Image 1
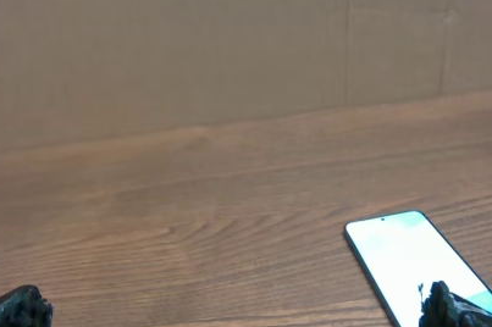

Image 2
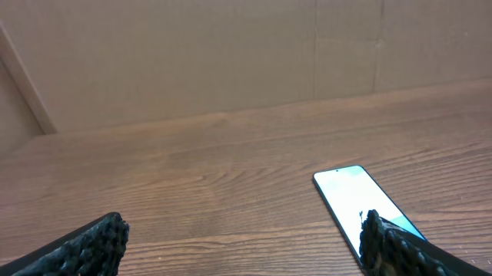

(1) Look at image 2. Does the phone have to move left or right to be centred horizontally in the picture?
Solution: left
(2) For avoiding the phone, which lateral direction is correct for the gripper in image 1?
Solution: left
